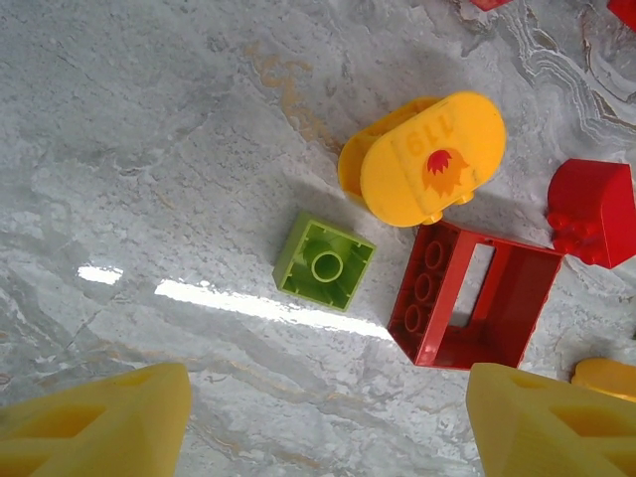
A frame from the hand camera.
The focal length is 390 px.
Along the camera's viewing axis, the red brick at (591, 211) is 18 cm out.
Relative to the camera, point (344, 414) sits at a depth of 21 cm.
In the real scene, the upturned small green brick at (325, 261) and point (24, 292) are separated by 12 cm, point to point.
